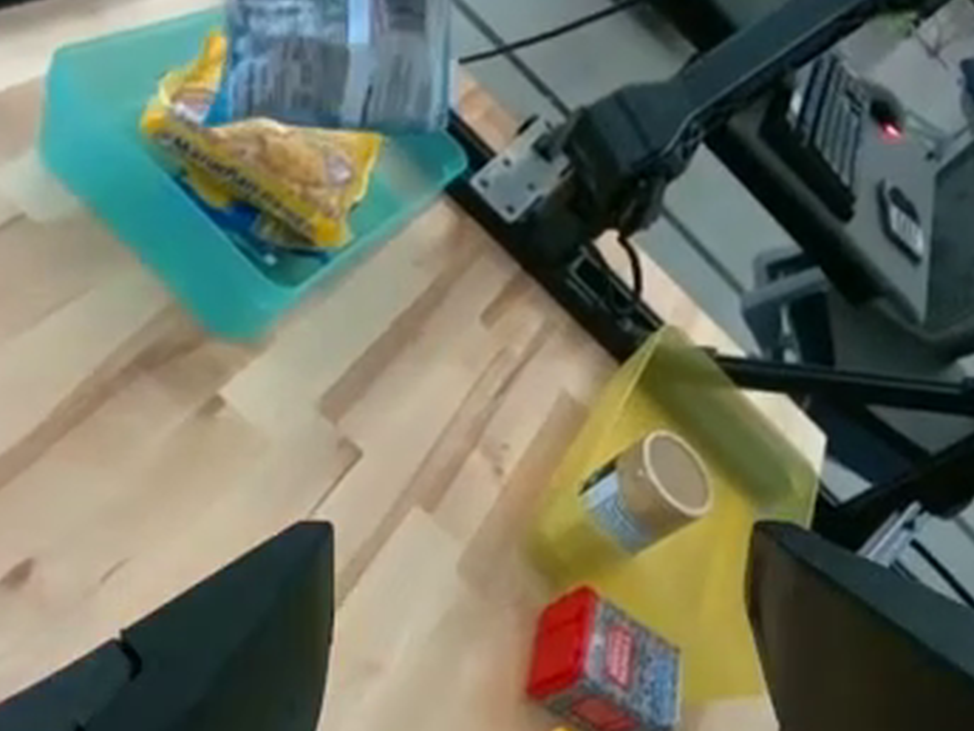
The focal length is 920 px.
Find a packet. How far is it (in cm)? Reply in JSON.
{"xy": [335, 15], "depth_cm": 38.5}
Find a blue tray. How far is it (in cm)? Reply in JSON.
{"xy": [242, 290], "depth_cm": 51.6}
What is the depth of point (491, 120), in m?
0.863
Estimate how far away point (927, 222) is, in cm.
135.4
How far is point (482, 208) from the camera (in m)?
0.770
